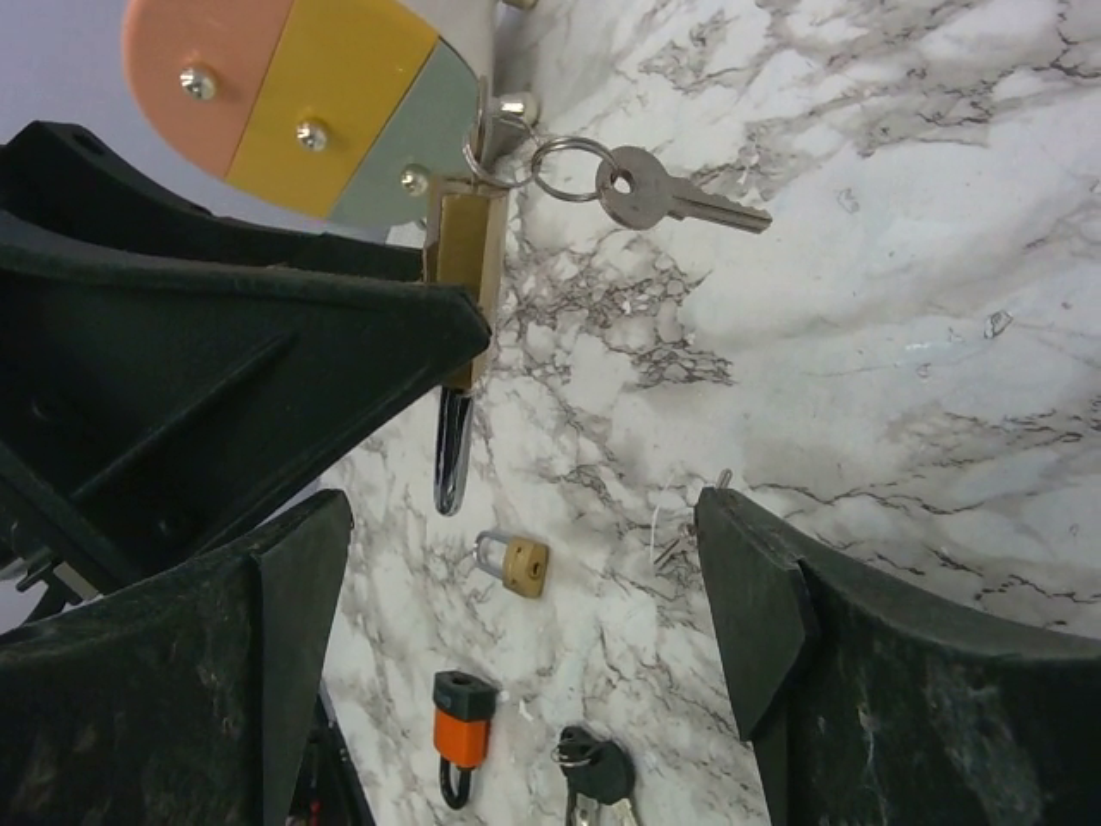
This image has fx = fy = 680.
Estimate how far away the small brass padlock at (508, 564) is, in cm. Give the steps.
Real size ≈ 2.9 cm
Endpoints: (504, 585), (515, 535)
Size in the image = √((515 - 504)² + (585 - 535)²) = 51 px
Depth = focal length × real size / size in the image = 680 × 2.9 / 51 = 38.7 cm
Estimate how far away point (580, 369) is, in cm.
38.3
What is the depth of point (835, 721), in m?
0.080
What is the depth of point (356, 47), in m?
0.412
